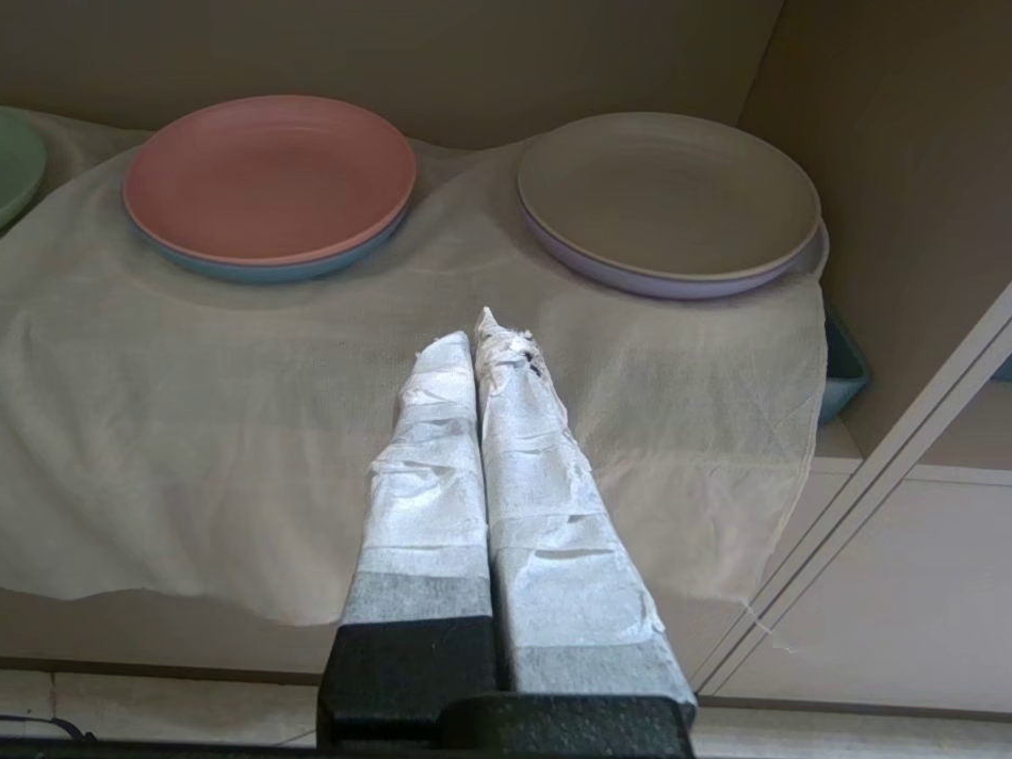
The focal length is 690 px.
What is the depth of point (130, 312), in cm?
40.9
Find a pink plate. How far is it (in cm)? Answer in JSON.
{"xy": [270, 182], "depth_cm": 49.7}
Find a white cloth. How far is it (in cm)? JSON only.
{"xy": [56, 419], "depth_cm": 41.9}
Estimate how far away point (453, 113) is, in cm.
63.3
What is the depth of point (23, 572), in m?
0.528
